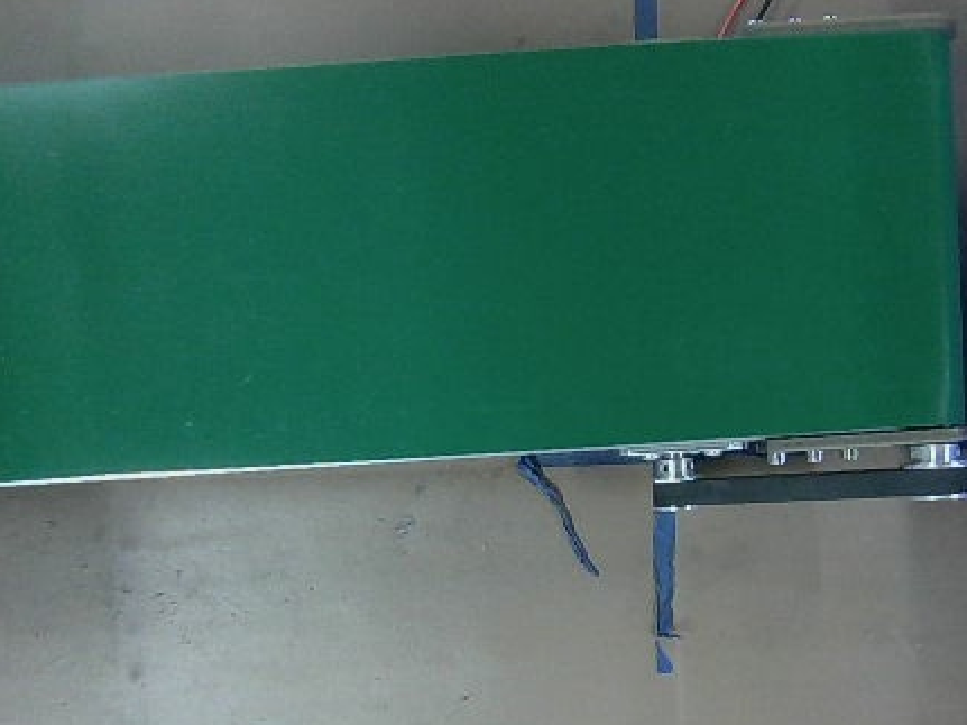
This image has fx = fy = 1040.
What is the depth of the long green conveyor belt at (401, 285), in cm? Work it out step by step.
Real size: about 14.8 cm
Edges: (389, 63), (412, 457)
Size in the image = sqrt((412 - 389)^2 + (457 - 63)^2) = 395 px
Depth = focal length * real size / size in the image = 1040 * 14.8 / 395 = 39.0 cm
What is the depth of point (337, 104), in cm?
39.2
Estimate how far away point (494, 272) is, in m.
0.396
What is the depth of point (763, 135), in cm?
39.3
